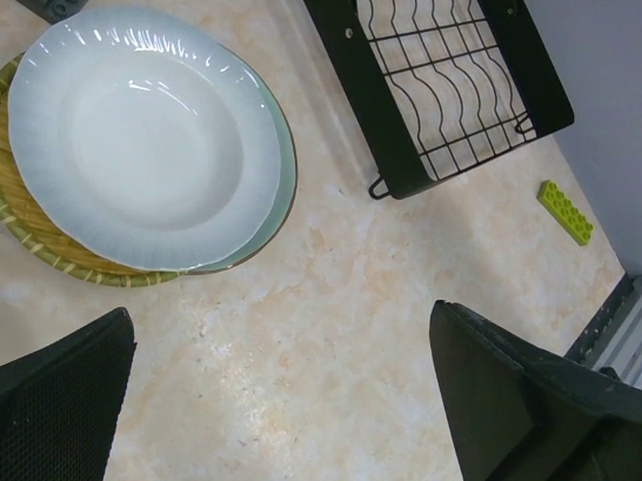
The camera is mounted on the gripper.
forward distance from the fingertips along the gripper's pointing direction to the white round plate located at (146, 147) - 20.9 centimeters
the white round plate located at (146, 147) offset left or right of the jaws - 10.2 centimeters to the left
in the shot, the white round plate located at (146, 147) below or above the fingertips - above
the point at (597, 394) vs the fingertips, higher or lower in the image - lower
